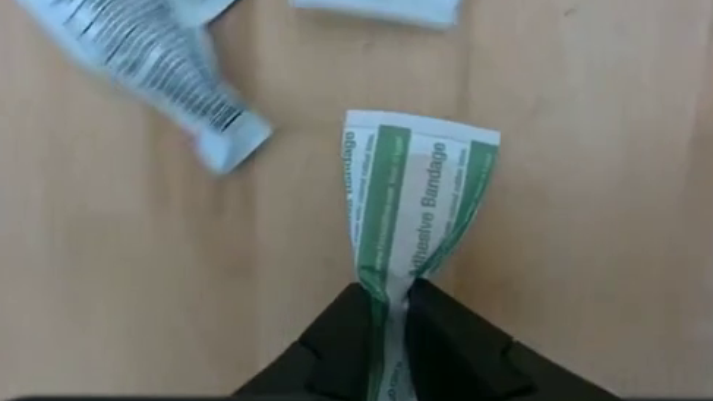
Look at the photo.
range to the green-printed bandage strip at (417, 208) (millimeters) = 103
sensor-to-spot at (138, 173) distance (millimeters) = 113
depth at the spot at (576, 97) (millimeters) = 101
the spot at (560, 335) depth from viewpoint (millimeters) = 108
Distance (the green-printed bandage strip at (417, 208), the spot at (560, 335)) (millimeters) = 45
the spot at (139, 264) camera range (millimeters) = 116
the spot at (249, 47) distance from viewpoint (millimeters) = 106
